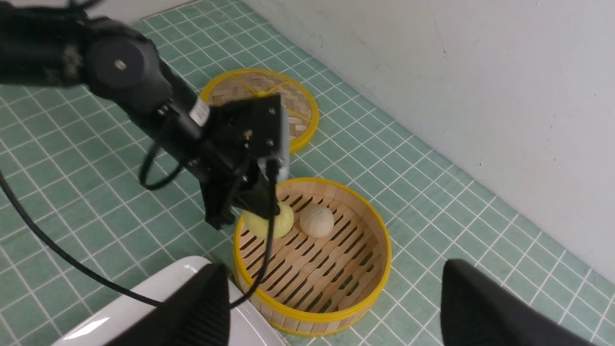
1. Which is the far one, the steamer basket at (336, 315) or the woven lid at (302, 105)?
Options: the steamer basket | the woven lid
the woven lid
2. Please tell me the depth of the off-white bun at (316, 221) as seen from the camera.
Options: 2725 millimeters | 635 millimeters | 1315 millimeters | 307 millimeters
635 millimeters
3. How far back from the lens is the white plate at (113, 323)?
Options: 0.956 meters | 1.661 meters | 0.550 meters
0.550 meters
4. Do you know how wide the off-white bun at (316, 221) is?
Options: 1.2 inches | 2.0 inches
2.0 inches
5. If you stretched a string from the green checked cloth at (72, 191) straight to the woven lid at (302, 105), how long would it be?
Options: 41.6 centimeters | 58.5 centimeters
41.6 centimeters
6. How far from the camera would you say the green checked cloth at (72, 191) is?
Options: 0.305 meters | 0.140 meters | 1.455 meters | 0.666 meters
0.666 meters
